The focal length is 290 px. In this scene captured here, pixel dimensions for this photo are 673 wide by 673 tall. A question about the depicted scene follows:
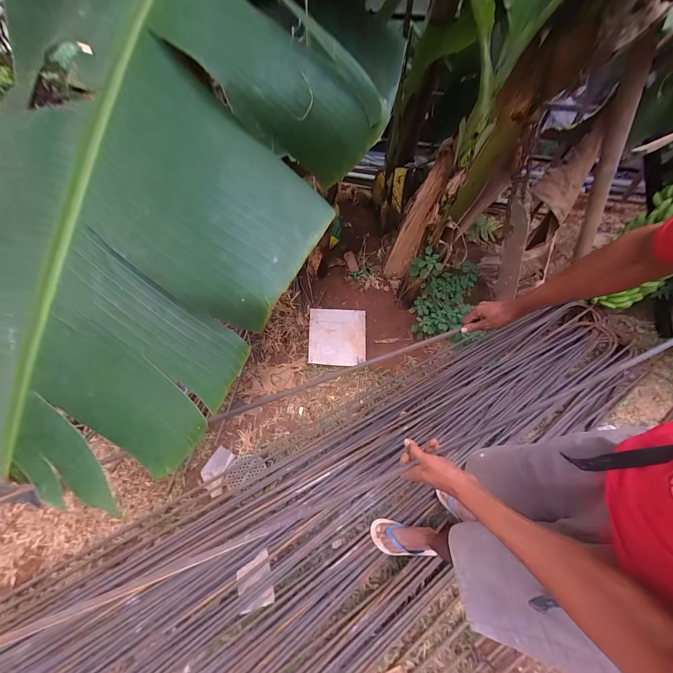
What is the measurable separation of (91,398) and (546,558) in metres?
0.56

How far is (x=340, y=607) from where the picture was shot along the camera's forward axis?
1036 mm

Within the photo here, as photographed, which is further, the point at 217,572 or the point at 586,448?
the point at 217,572

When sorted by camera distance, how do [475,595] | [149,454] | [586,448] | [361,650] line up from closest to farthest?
[149,454], [586,448], [475,595], [361,650]

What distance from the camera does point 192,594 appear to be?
1.02m

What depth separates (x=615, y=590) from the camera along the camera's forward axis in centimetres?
30.8

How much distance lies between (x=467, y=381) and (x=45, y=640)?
6.074 ft

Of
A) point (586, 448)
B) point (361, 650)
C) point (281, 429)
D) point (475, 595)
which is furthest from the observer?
point (281, 429)

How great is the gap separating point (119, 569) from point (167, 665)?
339 millimetres

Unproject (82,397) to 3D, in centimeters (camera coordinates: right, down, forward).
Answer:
(-26.8, 6.4, 31.1)

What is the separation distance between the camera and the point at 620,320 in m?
1.94

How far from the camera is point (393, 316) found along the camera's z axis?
1.68 meters

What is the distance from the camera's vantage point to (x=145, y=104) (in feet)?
0.85

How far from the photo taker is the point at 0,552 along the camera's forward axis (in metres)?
1.09

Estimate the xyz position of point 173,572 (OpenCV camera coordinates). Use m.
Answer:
(-0.580, 0.838, 1.047)

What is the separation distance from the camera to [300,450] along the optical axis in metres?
1.29

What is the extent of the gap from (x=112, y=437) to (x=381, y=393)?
48.45 inches

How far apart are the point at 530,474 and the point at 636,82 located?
1576 millimetres

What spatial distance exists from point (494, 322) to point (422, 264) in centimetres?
72.4

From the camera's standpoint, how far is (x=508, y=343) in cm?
161.1

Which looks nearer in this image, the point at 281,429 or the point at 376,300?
the point at 281,429

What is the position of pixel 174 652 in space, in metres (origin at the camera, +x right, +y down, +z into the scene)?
(-0.519, 1.012, 0.944)

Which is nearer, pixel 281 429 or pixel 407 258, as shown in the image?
pixel 281 429
